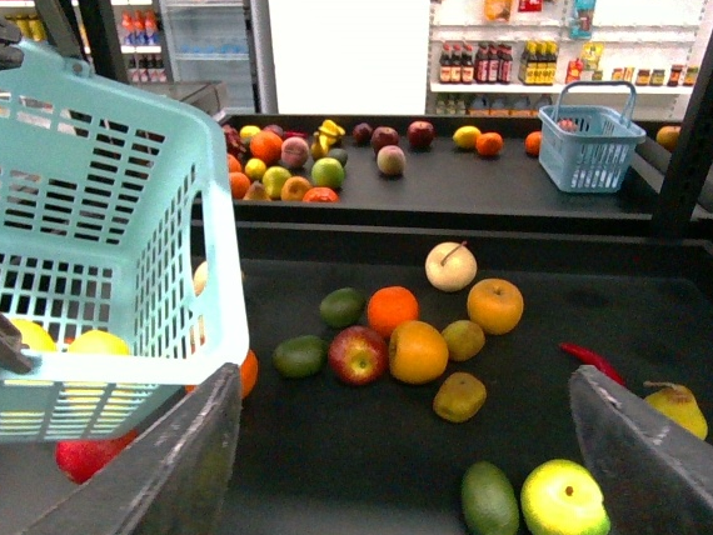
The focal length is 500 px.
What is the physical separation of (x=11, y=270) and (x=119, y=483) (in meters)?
0.54

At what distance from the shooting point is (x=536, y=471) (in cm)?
51.6

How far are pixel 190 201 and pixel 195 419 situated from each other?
0.41m

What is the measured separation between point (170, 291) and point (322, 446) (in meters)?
0.28

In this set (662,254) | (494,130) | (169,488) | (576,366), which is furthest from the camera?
(494,130)

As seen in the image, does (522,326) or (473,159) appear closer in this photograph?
(522,326)

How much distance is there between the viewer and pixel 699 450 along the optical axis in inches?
2.83

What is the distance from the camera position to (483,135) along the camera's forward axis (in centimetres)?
145.1

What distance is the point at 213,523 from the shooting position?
88mm

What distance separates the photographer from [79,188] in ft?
1.62

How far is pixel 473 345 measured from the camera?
2.356 ft

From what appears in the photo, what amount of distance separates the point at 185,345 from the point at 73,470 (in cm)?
23.7

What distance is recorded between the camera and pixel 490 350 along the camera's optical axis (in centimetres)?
74.8

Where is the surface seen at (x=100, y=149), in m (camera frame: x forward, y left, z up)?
(0.481, 0.247, 0.114)

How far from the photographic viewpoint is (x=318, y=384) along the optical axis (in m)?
0.70

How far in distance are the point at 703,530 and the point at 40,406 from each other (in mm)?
380

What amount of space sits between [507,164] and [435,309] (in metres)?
0.72

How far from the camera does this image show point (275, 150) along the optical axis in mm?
1417

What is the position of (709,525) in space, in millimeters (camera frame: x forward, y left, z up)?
(65, -47, -34)

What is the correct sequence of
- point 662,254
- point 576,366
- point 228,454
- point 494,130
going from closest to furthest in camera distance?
1. point 228,454
2. point 576,366
3. point 662,254
4. point 494,130

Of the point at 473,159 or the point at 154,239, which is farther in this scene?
the point at 473,159

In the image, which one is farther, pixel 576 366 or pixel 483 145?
pixel 483 145

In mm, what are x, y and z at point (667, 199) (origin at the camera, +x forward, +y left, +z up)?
(920, -582, 128)
